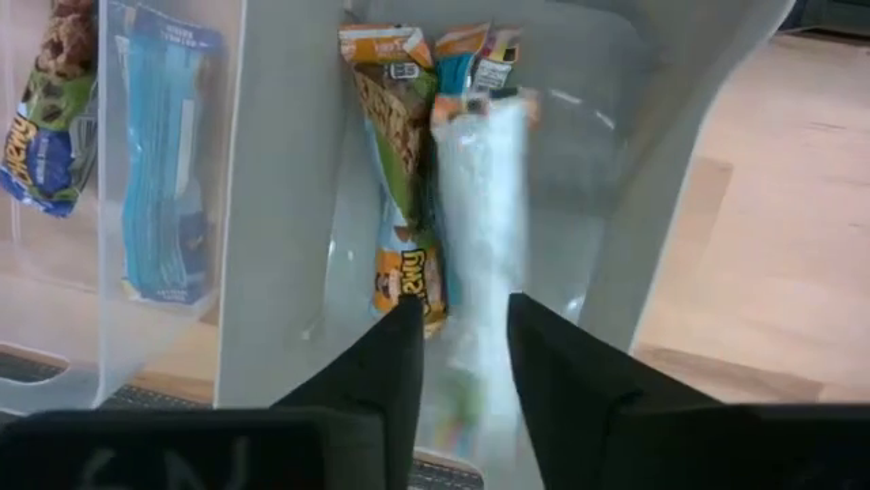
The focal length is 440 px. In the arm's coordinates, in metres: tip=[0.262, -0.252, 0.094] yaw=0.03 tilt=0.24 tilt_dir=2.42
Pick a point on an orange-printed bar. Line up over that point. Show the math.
Orange-printed bar: pixel (396, 164)
Spot straight below the gripper: (490, 254)
Gap right in the picture ≈ -0.038 m
Gap up in the picture ≈ 0.035 m
Picture right, in the arm's axes = (cos(yaw), sin(yaw)) = (cos(0.03), sin(0.03)) = (1.000, 0.030)
Picture up, in the arm's axes = (-sin(yaw), cos(yaw)) = (-0.030, 1.000)
Move = gap right × picture right + gap up × picture up = -0.038 × (1.000, 0.030) + 0.035 × (-0.030, 1.000) = (-0.039, 0.034) m
Target = tip + move = (0.262, -0.252) + (-0.039, 0.034) = (0.223, -0.218) m
Distance to move = √((-0.039)² + 0.034²) = 0.052 m
Lined up to begin with (within 0.02 m)? 0.052 ≥ 0.02, so no
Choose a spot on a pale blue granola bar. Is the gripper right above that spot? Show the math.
Pale blue granola bar: pixel (479, 192)
Spot straight below the gripper: (490, 254)
Gap right in the picture ≈ -0.004 m
Gap up in the picture ≈ 0.024 m
Picture right, in the arm's axes = (cos(yaw), sin(yaw)) = (cos(0.03), sin(0.03)) = (1.000, 0.030)
Picture up, in the arm's axes = (-sin(yaw), cos(yaw)) = (-0.030, 1.000)
Move = gap right × picture right + gap up × picture up = -0.004 × (1.000, 0.030) + 0.024 × (-0.030, 1.000) = (-0.005, 0.024) m
Target = tip + move = (0.262, -0.252) + (-0.005, 0.024) = (0.257, -0.228) m
Distance to move = √((-0.005)² + 0.024²) = 0.025 m
Lined up (within 0.02 m)? 0.025 ≥ 0.02, so no
